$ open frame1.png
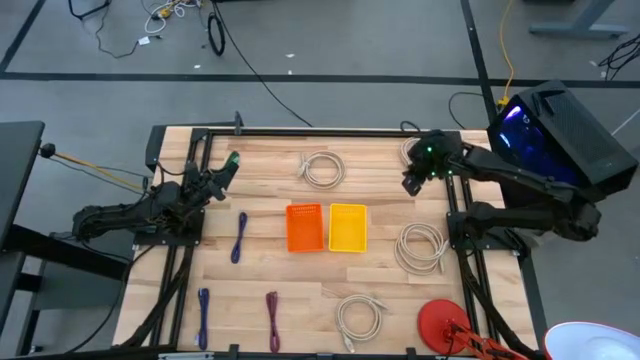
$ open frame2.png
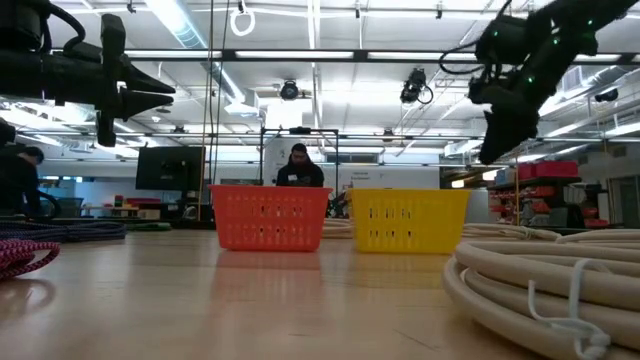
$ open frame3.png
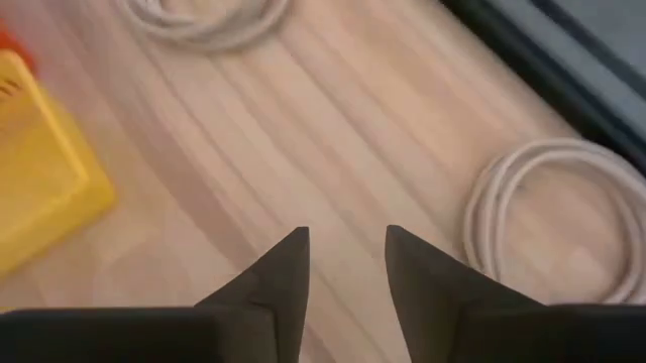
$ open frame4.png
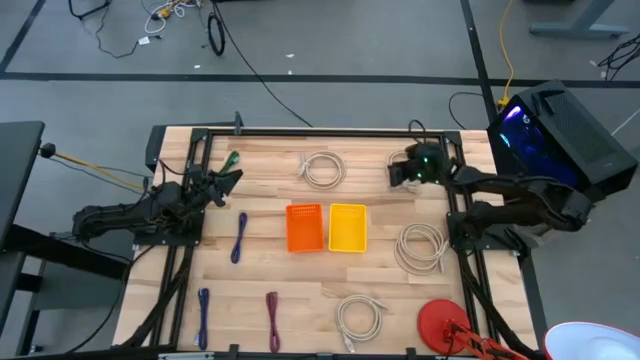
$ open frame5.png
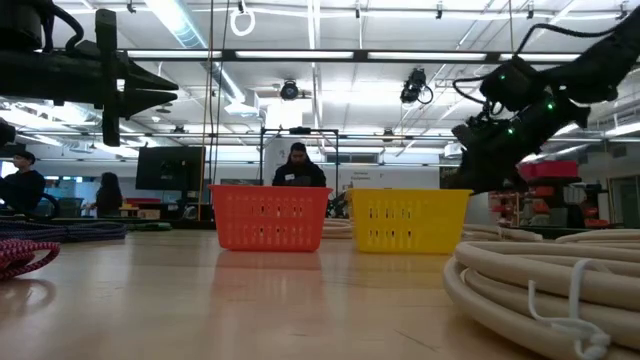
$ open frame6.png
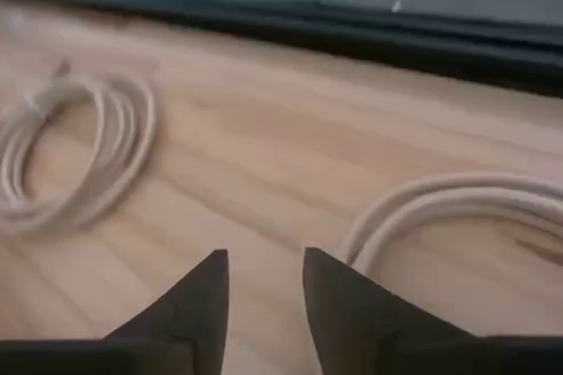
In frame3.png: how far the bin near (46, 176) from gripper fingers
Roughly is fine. 26 cm.
